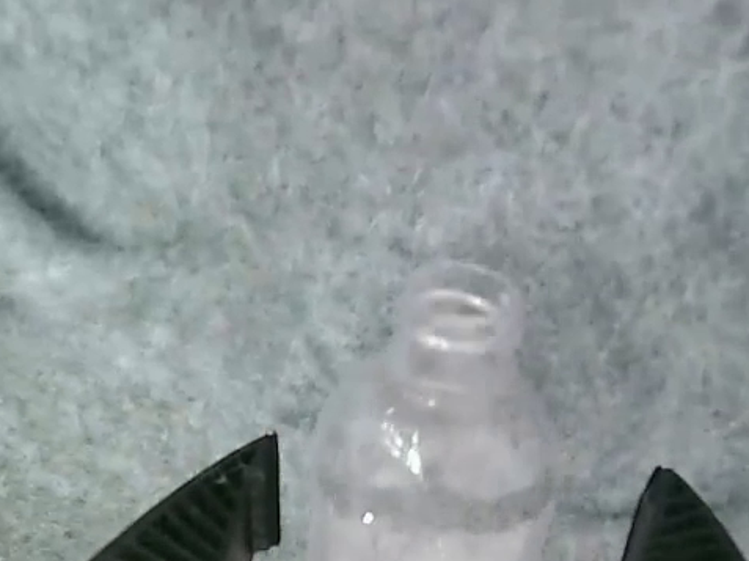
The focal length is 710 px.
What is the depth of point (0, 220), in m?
0.133
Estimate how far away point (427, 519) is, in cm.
15.0
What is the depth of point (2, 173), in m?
0.128
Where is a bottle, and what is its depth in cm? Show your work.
Position in the image: (434, 494)
Opposite edges: (313, 491), (552, 500)
Apparent size = sqrt((552 - 313)**2 + (500 - 491)**2) = 239 px
Physical size ~ 5.1 cm
Depth = focal length * physical size / apparent size = 710 * 5.1 / 239 = 15.2 cm
